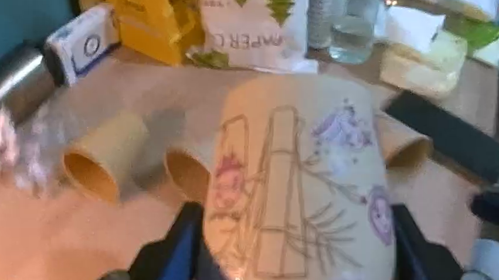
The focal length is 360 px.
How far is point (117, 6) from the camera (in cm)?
46.7
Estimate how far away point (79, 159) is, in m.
0.31
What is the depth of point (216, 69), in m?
0.49
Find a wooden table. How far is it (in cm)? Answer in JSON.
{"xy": [19, 270], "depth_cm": 24.8}
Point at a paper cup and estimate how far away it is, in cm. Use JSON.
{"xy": [295, 212], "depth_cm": 9.6}
